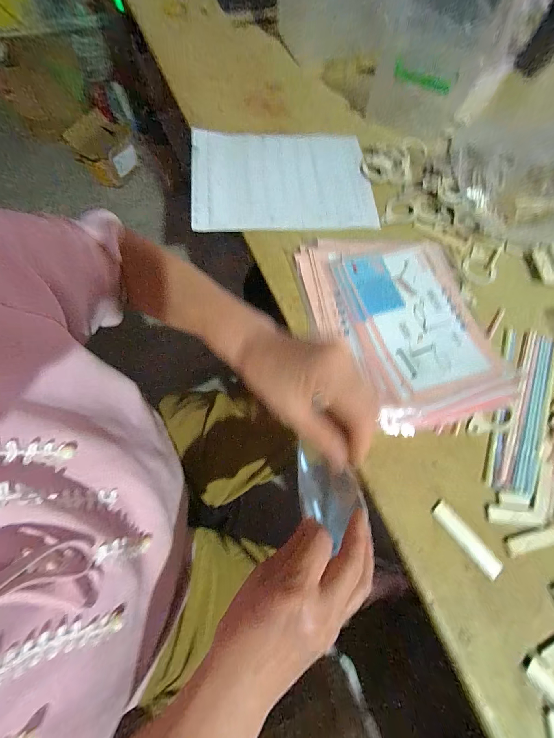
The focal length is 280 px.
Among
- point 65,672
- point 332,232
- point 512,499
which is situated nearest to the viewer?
point 65,672

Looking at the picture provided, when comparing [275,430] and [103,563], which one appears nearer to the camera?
[103,563]

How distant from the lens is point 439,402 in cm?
31.4

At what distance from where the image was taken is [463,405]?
12.40 inches

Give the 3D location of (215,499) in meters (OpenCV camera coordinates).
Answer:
(-0.100, 0.211, 0.451)

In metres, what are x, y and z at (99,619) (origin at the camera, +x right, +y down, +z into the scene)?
(-0.133, 0.188, 0.209)

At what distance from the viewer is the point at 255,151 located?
18.27 inches

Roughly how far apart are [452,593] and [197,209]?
56.2 cm

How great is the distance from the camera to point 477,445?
0.320 metres

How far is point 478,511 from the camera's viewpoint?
300 millimetres

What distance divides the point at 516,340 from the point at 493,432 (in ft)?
0.433

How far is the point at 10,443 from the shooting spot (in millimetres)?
184

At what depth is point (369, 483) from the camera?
1.012 feet

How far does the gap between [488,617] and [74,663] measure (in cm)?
35.4

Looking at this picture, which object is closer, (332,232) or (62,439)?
(62,439)

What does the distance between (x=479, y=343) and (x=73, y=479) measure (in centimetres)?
46.2

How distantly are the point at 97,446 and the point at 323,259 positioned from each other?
13.63 inches

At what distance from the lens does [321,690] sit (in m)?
0.495

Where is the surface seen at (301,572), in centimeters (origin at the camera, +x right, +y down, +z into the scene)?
(1.7, 14.4, 19.7)

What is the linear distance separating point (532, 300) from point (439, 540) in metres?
0.352

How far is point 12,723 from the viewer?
16.0cm

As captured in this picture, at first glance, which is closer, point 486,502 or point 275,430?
point 486,502

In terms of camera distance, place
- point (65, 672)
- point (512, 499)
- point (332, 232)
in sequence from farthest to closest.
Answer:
point (332, 232) > point (512, 499) > point (65, 672)
